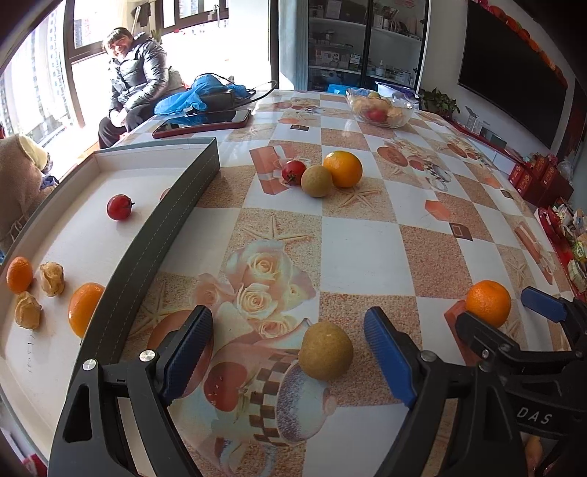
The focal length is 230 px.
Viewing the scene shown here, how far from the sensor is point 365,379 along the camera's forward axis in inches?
3.82

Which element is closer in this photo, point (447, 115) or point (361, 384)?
point (361, 384)

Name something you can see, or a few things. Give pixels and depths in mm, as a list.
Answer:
- pear (326, 350): 89 mm
- tomato (119, 207): 149 mm

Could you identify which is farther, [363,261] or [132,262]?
[363,261]

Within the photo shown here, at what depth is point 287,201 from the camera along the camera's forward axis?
18.0 centimetres

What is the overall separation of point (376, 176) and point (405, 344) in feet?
0.597

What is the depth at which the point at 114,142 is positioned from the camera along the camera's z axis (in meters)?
1.031

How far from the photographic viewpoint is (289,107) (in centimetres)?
36.1

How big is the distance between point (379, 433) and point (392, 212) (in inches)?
6.47

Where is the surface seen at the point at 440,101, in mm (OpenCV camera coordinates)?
(1350, -1326, 1325)

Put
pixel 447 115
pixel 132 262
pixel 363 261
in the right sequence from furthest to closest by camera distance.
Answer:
pixel 447 115 → pixel 363 261 → pixel 132 262

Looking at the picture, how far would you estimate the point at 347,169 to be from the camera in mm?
175

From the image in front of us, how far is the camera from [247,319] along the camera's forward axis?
0.387 ft

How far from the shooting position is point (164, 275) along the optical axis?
0.134m

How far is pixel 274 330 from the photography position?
115mm

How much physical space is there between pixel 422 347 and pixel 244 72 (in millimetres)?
1434

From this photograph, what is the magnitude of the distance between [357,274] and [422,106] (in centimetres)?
220.4

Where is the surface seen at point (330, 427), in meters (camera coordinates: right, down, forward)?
(0.020, 0.084, 0.082)
